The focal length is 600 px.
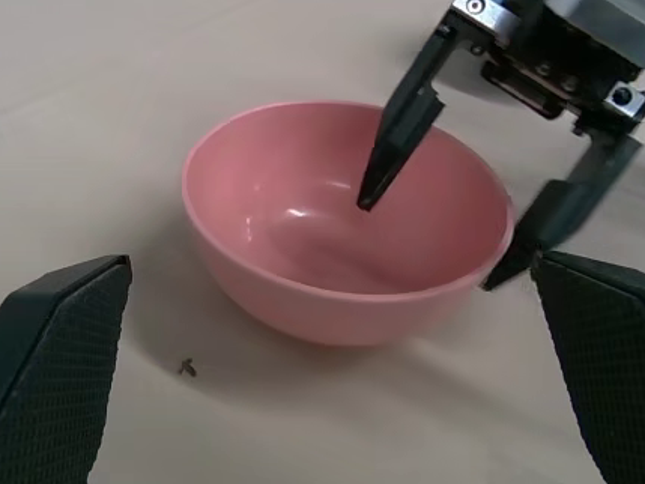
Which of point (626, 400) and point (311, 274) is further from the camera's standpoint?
point (311, 274)

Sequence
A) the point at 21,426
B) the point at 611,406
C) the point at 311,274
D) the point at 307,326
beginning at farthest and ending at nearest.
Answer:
the point at 311,274
the point at 307,326
the point at 611,406
the point at 21,426

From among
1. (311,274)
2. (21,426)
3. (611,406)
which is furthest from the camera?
(311,274)

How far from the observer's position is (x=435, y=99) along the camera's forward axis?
0.225 meters

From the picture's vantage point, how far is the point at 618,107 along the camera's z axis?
0.198 metres

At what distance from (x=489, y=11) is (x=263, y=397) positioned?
0.157m

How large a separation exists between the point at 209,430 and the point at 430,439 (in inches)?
3.07

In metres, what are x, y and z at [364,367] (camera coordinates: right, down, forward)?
(0.016, 0.049, 0.234)

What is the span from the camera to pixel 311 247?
0.276 m

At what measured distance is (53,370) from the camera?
0.225 ft

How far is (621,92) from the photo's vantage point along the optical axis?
201mm

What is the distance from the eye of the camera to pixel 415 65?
223 millimetres

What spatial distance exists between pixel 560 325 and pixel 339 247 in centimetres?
18.2

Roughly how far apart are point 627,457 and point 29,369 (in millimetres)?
75

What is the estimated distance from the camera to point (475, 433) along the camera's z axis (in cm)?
21.9

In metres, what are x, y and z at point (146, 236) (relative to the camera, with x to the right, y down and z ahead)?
(-0.083, -0.002, 0.276)

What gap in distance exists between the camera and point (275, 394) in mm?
220

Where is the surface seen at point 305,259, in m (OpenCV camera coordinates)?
(-0.008, 0.008, 0.271)

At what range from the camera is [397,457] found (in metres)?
0.209

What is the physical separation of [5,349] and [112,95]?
353mm

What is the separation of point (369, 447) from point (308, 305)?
56 millimetres

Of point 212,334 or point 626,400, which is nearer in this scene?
point 626,400

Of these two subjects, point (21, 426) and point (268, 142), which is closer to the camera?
point (21, 426)
